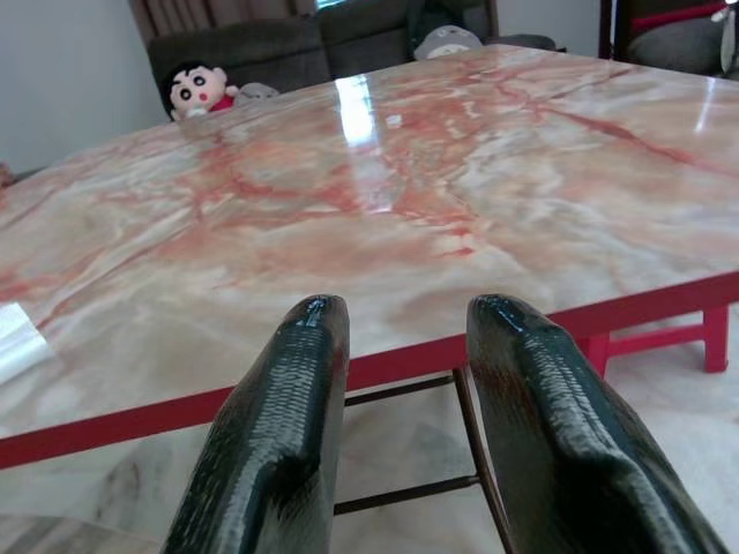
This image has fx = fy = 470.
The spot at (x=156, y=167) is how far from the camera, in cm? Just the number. 61.7
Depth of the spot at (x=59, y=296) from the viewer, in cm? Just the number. 32.9
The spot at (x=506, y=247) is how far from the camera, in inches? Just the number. 10.0
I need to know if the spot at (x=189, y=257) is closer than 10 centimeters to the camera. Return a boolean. false
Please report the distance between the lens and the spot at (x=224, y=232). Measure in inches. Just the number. 14.2
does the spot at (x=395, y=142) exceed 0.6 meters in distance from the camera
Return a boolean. false
